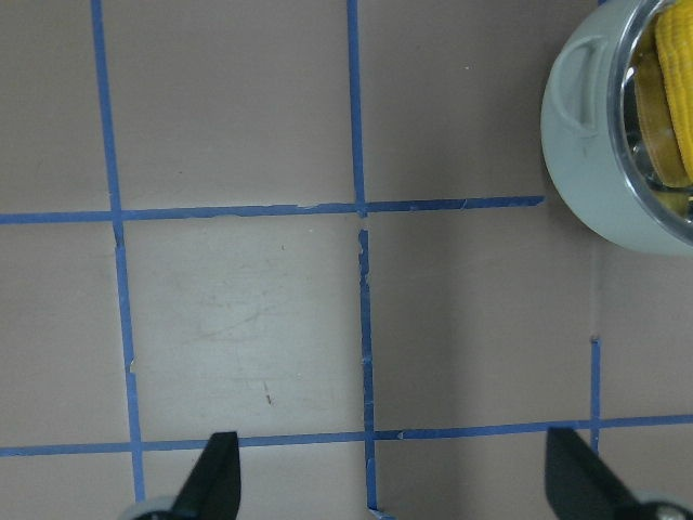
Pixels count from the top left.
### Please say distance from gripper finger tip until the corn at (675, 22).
441 mm.

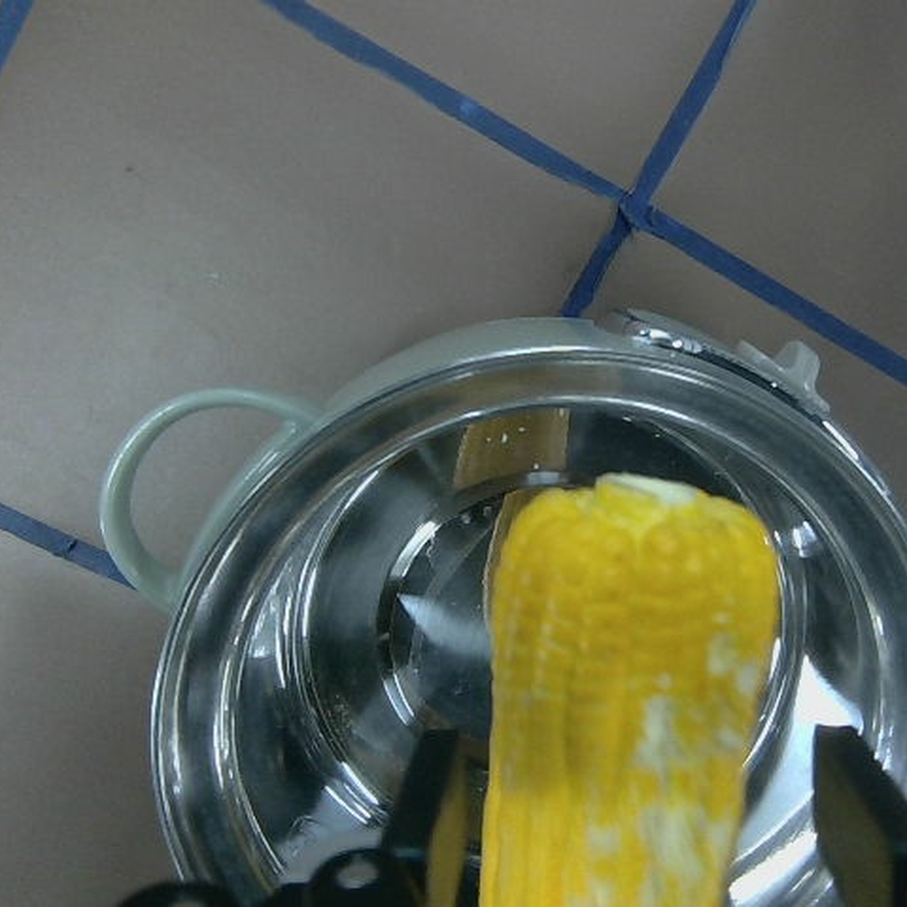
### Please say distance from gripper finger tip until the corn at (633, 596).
46 mm.

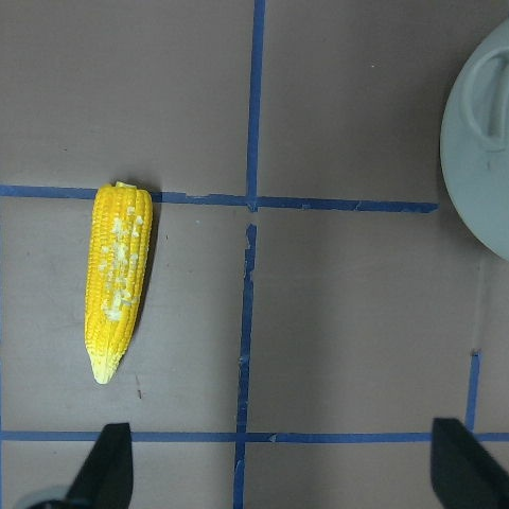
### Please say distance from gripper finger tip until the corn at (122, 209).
301 mm.

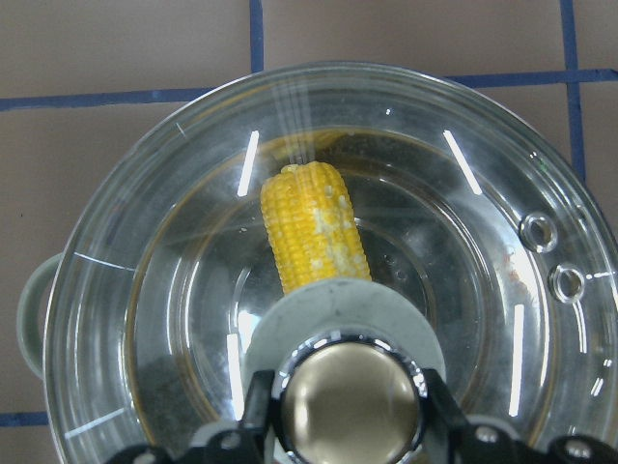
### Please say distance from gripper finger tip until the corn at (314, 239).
97 mm.

